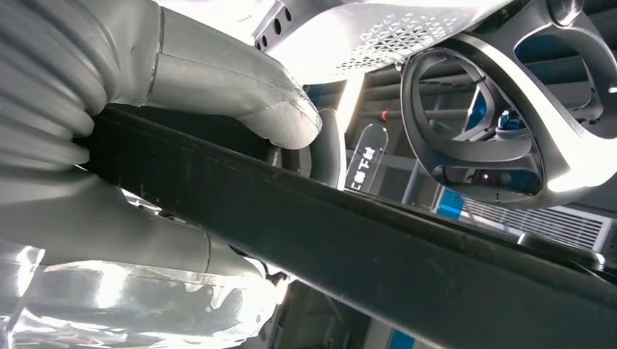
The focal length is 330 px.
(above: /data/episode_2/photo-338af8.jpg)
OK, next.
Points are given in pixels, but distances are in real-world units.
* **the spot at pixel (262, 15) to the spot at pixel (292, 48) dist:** 3.1 centimeters
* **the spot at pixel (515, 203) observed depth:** 31.1 centimeters
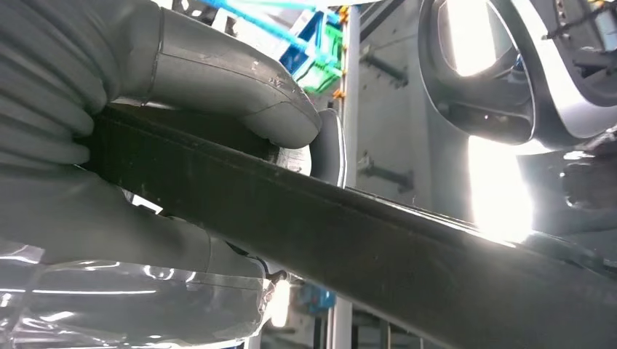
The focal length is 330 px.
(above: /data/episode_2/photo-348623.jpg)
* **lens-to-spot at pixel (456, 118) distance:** 37.3 centimeters
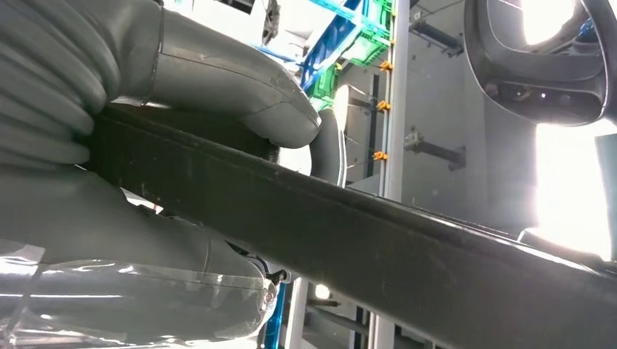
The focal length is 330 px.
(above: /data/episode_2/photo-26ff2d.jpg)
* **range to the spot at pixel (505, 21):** 32.4 centimeters
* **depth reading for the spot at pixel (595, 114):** 26.8 centimeters
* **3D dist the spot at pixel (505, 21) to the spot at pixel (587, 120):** 12.5 centimeters
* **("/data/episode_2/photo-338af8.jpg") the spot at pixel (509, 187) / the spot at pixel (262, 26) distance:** 26.8 centimeters
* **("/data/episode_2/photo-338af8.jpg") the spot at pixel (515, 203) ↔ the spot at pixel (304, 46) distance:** 24.8 centimeters
